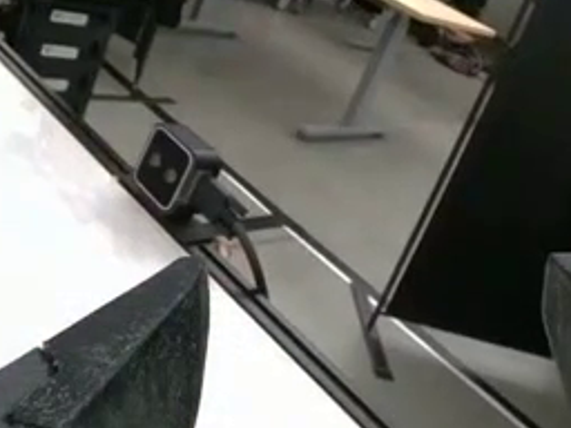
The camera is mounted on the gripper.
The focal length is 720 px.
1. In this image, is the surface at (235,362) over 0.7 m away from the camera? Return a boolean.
False
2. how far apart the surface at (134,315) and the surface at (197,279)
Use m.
0.014
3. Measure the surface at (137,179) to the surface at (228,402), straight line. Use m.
0.182
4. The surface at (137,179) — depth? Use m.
0.487
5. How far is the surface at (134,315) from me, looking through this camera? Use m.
0.084
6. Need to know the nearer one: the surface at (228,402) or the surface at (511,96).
surface at (228,402)
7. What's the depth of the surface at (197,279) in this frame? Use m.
0.096
